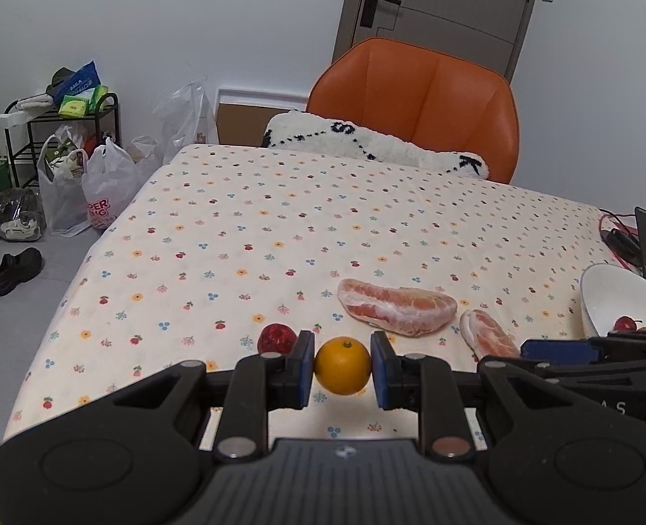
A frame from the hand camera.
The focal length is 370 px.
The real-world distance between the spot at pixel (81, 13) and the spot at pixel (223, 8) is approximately 73.0 cm.
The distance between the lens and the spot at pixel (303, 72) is 147.4 cm.
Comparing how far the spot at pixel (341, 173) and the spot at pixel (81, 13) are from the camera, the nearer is the spot at pixel (341, 173).
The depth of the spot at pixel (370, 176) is 44.1 cm.
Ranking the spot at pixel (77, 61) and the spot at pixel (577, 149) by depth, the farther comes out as the spot at pixel (77, 61).
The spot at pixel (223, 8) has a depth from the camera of 125.1 cm.
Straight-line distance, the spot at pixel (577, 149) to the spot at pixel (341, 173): 117.3 cm.
